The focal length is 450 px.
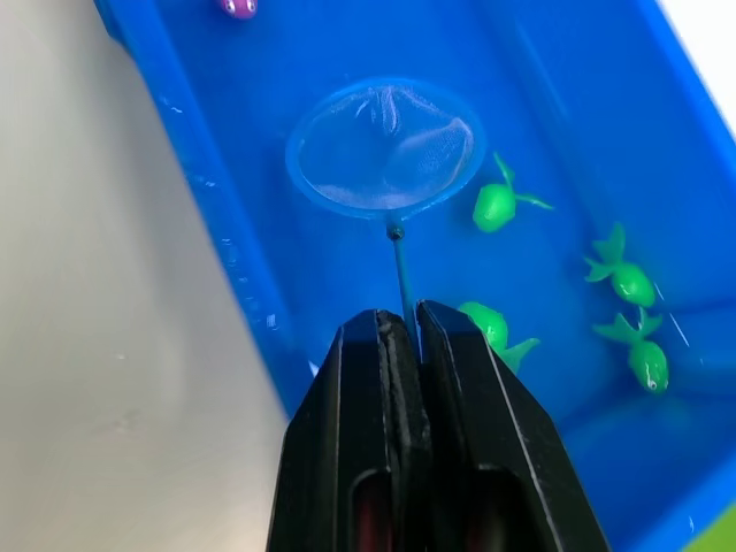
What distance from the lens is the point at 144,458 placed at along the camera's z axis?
0.498 feet

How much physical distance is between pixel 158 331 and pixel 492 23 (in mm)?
204

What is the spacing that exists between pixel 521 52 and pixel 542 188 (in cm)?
6.7

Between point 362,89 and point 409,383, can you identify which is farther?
point 362,89

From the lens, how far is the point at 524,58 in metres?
0.211

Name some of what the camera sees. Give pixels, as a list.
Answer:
- net (385, 146)

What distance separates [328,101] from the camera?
17.2 cm

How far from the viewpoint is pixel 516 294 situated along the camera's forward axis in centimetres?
18.9

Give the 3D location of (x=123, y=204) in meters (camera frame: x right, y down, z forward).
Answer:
(-0.091, -0.026, 0.165)

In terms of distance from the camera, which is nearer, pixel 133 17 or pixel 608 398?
pixel 133 17

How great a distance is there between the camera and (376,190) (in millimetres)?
163

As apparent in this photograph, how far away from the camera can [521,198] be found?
0.629ft

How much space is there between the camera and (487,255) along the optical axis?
0.623ft

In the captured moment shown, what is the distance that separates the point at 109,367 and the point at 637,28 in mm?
231

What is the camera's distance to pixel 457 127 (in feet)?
0.558

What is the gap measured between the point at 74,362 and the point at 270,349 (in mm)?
88

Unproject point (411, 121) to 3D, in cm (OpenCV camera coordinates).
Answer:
(1.6, -5.9, 17.3)
